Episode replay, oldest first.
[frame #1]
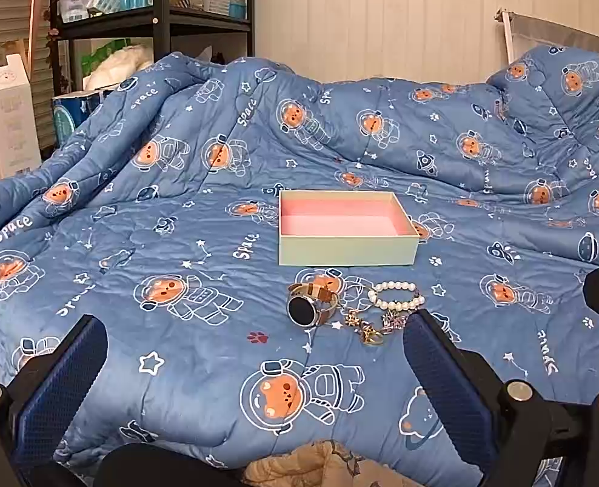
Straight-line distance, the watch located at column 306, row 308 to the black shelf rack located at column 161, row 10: 0.926m.
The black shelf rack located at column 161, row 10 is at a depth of 0.841m.
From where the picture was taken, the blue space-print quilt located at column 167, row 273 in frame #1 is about 0.468m away.
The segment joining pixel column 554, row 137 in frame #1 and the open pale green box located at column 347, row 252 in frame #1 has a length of 0.725m.
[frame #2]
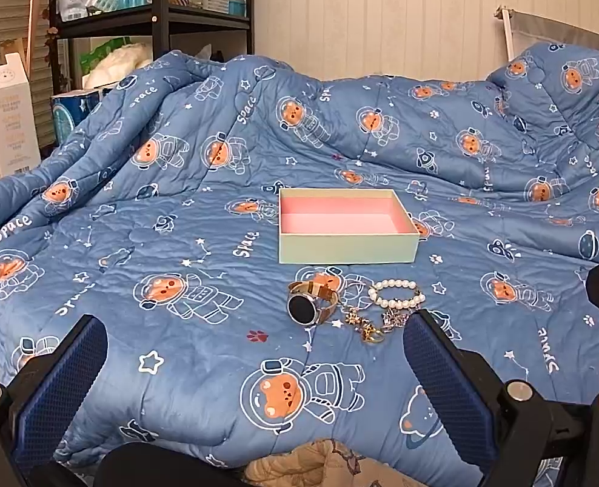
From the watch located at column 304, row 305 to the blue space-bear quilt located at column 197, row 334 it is 0.120m.
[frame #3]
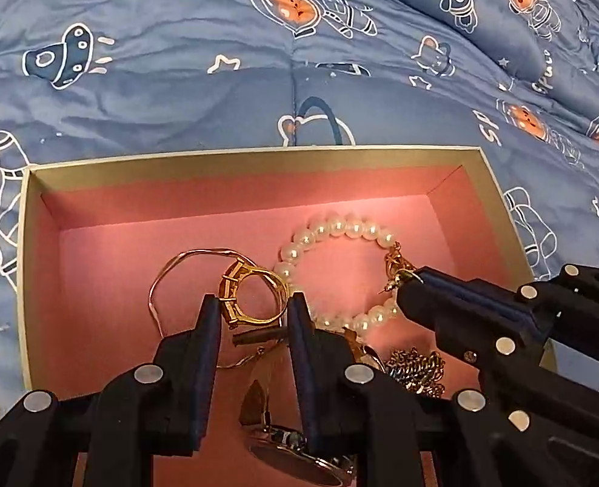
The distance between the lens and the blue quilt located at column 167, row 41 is 0.199m.
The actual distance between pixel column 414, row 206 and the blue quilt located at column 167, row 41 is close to 0.182m.
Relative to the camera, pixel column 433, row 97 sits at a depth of 0.227m.
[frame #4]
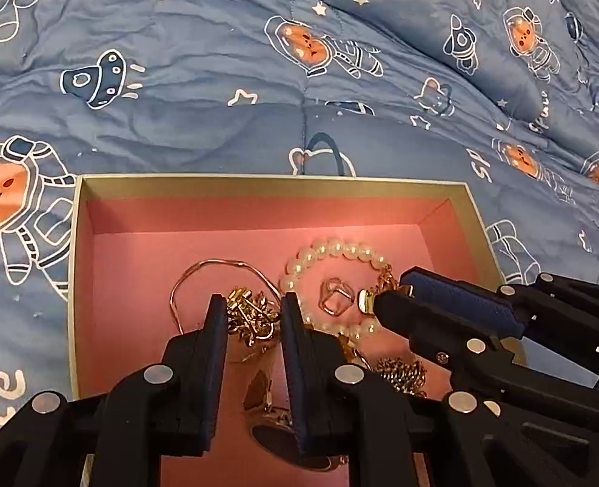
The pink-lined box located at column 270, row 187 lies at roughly 0.156m from the camera.
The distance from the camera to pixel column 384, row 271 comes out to 0.207m.
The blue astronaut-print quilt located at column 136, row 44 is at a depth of 0.219m.
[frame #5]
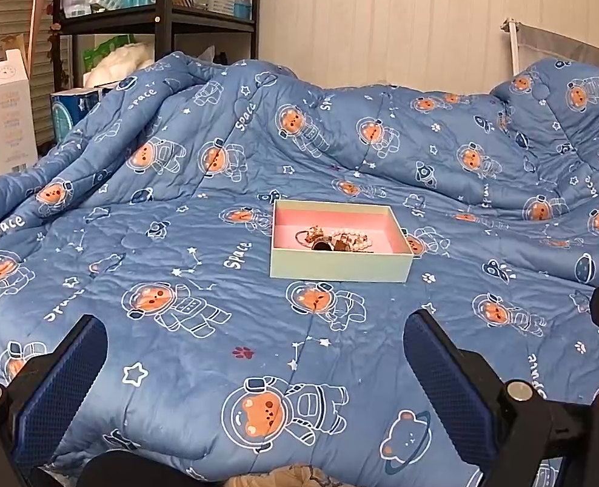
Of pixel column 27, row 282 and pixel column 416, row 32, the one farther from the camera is pixel column 416, row 32.
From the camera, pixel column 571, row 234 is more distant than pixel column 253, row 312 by 0.175m.
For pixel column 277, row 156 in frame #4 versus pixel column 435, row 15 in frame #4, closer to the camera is pixel column 277, row 156 in frame #4.
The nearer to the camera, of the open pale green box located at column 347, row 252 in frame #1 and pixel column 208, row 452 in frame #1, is pixel column 208, row 452 in frame #1.
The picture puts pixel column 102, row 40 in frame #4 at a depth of 0.207m.
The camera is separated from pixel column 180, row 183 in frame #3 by 0.126m.
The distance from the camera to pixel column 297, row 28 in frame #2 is 1.500m.
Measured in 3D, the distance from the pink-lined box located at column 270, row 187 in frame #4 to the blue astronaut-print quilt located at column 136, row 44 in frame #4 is 0.168m.
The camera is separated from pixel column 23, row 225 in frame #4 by 0.144m.
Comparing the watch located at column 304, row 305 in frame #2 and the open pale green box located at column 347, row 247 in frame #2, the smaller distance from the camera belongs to the watch.
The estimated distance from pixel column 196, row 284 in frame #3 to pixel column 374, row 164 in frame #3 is 0.090m.
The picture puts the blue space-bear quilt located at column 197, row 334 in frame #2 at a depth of 0.370m.
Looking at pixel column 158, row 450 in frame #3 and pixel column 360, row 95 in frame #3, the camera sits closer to pixel column 158, row 450 in frame #3.
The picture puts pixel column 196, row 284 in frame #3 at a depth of 0.146m.
